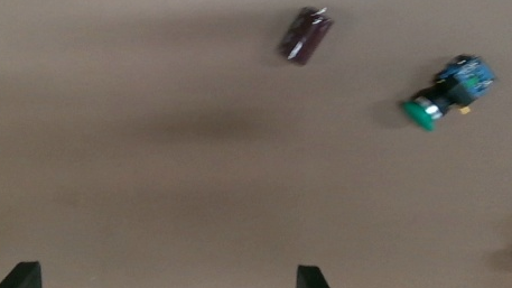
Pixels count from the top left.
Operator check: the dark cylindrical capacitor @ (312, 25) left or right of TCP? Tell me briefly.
To reach the dark cylindrical capacitor @ (312, 25), the hand has to go right.
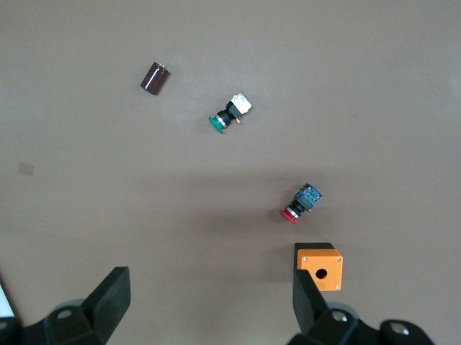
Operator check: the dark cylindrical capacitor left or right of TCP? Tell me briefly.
To reach the dark cylindrical capacitor, the hand has to go left.
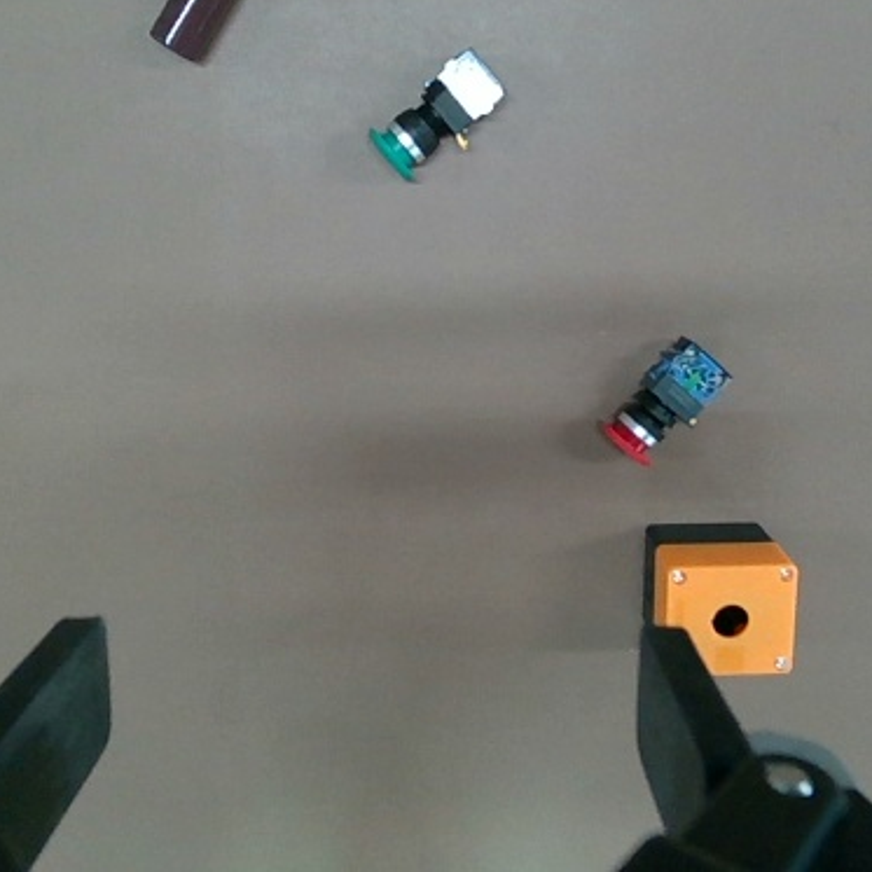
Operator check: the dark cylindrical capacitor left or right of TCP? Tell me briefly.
To reach the dark cylindrical capacitor, the hand has to go left.
